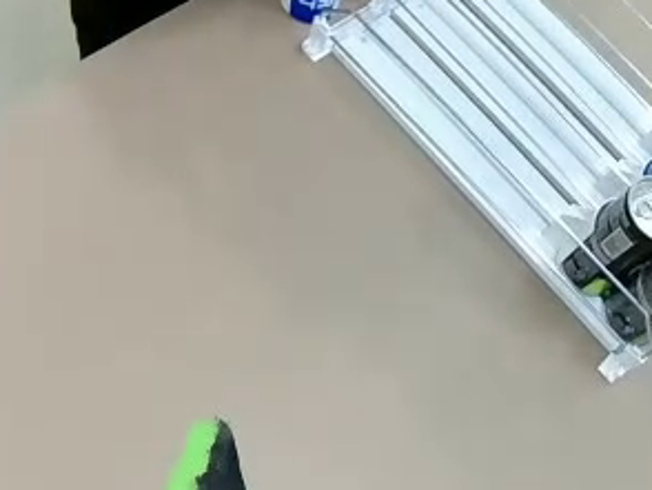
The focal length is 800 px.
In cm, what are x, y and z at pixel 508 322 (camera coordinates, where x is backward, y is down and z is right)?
(-61.2, 6.1, 14.1)

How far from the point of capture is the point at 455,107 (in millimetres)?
668

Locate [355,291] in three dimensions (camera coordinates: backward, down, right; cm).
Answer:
(-59.7, 3.5, 2.2)

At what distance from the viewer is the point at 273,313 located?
0.580m

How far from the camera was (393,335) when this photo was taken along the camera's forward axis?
0.590 metres

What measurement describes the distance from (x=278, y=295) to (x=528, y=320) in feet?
0.648

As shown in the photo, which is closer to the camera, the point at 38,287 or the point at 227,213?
the point at 38,287

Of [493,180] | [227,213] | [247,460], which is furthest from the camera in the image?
[493,180]

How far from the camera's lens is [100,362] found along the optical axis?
21.41 inches

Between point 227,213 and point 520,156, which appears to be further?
point 520,156

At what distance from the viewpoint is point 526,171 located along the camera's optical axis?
25.95 inches

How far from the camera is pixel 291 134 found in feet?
2.086

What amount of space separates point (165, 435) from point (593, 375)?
0.331 meters

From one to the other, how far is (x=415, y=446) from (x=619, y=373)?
0.180 m

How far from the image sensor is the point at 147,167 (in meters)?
0.602

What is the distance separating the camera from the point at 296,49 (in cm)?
66.6

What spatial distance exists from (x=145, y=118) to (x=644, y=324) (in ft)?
1.367

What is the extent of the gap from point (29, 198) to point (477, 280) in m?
0.349

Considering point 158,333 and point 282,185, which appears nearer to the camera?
point 158,333

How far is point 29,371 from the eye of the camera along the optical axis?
531mm

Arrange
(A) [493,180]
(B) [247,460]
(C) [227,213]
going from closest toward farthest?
1. (B) [247,460]
2. (C) [227,213]
3. (A) [493,180]

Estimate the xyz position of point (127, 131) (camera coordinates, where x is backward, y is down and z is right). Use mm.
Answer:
(-609, -86, -155)

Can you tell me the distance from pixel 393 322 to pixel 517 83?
255 millimetres
